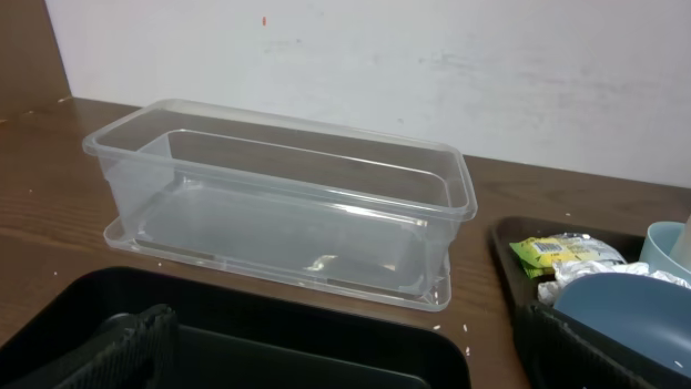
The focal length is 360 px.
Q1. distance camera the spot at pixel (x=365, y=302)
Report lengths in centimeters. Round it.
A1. 31

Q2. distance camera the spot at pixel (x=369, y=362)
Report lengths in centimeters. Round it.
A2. 26

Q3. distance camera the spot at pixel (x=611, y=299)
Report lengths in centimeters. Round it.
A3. 31

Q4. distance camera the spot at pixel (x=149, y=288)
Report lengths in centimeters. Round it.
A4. 26

